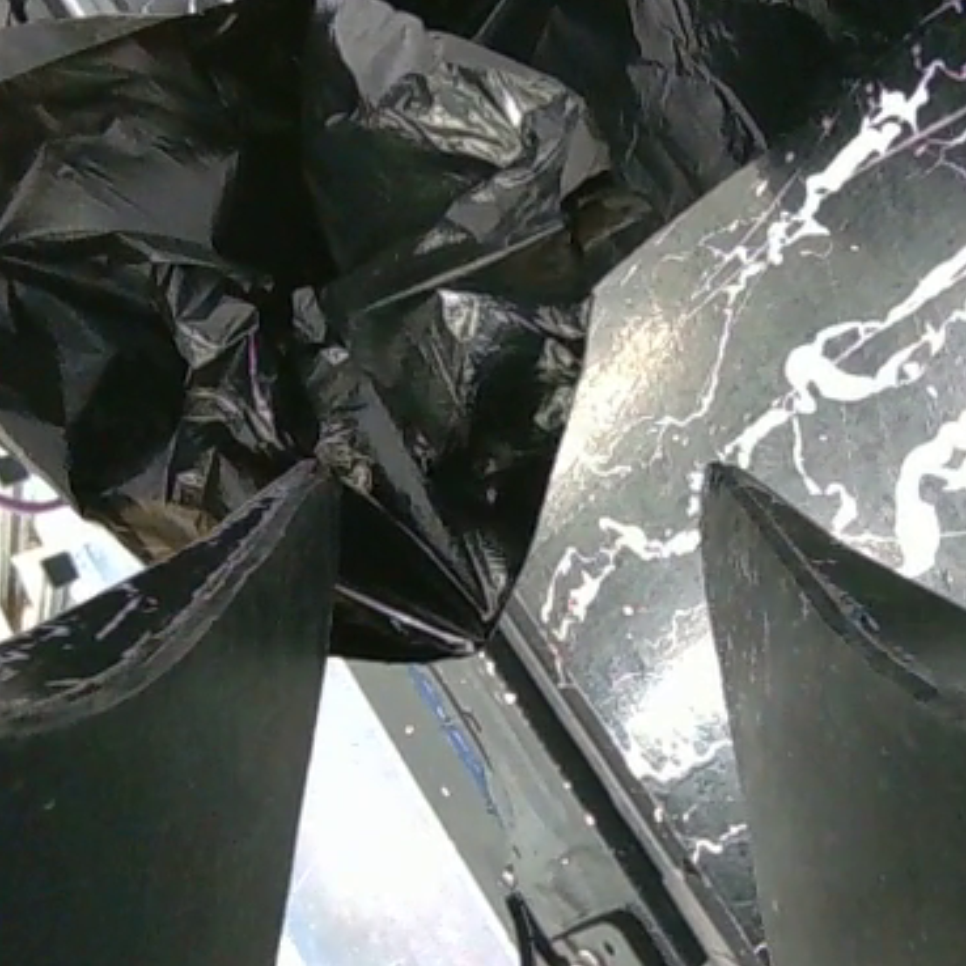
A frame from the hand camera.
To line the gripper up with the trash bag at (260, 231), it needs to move 0.04 m left.
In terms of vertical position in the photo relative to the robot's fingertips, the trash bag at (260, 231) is further up.
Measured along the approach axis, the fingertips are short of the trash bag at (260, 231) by 0.04 m.
